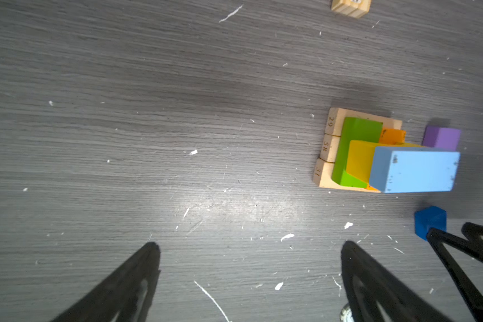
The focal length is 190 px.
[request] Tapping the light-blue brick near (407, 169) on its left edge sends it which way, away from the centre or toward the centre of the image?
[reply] away from the centre
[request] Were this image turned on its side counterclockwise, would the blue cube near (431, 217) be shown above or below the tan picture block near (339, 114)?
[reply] above
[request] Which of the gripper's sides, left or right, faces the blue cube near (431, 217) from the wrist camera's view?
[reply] right
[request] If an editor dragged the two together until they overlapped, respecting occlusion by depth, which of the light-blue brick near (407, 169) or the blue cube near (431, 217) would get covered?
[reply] the blue cube
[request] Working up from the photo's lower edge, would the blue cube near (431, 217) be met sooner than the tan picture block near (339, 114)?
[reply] yes
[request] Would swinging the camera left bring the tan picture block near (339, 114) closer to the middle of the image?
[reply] no
